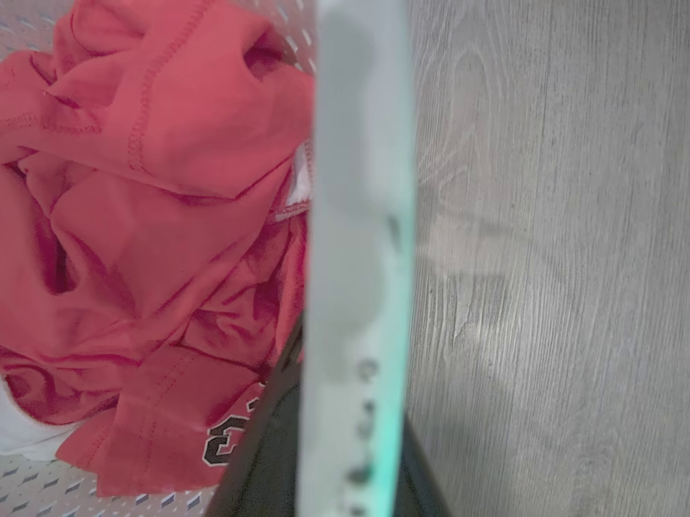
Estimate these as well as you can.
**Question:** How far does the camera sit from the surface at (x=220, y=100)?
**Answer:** Estimated at 13.3 centimeters.

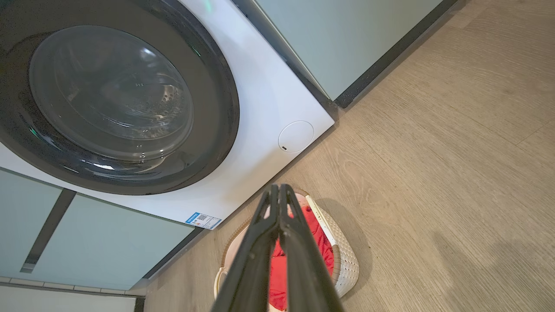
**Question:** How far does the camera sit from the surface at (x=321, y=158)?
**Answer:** Estimated at 66.1 centimeters.

